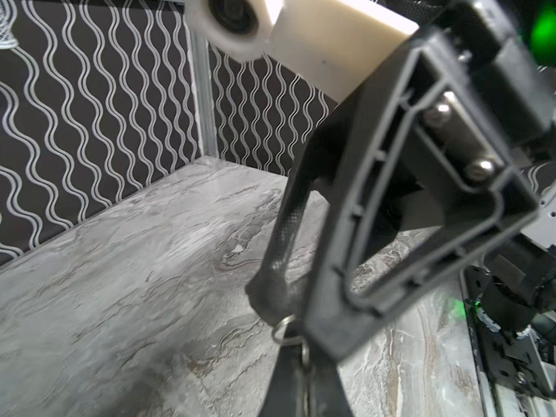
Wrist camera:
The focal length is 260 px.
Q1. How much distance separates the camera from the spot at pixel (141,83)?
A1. 641 millimeters.

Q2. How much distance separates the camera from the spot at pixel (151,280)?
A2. 457 millimeters.

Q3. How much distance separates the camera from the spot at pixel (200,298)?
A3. 429 millimeters.

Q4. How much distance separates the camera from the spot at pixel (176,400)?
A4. 326 millimeters.

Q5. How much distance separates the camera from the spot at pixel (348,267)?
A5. 67 millimeters.

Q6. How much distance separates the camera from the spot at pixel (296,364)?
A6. 74 millimeters.

